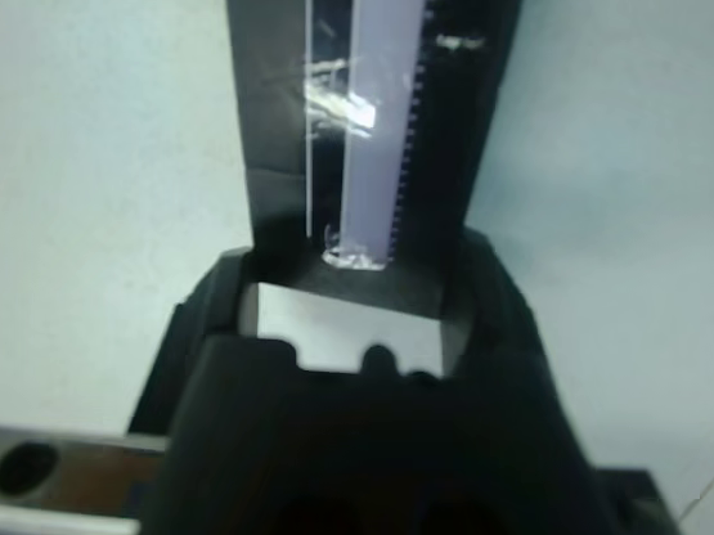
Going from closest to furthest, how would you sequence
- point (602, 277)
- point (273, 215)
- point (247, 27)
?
point (247, 27) < point (273, 215) < point (602, 277)

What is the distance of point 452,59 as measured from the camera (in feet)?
0.24

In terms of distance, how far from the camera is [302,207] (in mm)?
94

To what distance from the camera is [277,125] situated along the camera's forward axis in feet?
0.28

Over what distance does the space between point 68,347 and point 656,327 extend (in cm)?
23.1

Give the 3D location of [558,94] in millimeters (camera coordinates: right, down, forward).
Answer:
(59, -50, 112)

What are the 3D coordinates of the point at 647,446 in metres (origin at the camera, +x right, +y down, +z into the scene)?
(0.122, 0.075, 0.157)

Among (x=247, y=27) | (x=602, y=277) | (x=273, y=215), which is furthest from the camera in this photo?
(x=602, y=277)

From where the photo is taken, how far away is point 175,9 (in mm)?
115

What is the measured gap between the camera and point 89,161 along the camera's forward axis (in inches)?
5.10

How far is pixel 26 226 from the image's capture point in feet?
0.46

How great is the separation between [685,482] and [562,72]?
184 millimetres

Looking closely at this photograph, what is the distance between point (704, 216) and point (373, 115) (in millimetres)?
117

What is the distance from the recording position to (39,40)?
11.7cm

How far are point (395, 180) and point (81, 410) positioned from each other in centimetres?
17.9

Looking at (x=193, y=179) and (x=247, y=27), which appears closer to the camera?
(x=247, y=27)

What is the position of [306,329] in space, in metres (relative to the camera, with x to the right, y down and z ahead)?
(-0.021, 0.026, 0.156)

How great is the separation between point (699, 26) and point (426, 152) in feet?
0.31

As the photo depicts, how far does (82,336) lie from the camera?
15.4cm

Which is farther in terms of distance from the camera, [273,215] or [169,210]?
[169,210]

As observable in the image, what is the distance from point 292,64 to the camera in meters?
0.08

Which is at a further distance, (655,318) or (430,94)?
(655,318)

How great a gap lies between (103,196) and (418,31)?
0.12 meters
